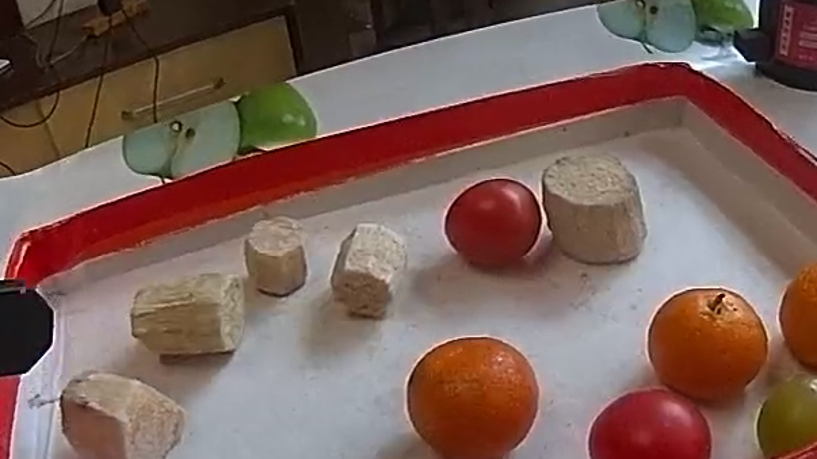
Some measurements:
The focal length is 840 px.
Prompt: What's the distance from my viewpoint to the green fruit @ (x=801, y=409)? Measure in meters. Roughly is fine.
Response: around 0.22 m

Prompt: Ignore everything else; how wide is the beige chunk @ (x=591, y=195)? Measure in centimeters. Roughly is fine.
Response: around 3 cm

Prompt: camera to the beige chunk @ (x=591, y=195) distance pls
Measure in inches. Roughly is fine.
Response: around 11 in

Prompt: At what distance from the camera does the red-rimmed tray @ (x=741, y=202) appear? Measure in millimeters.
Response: around 324 mm

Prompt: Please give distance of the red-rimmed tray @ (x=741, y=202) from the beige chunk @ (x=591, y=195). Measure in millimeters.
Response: around 76 mm

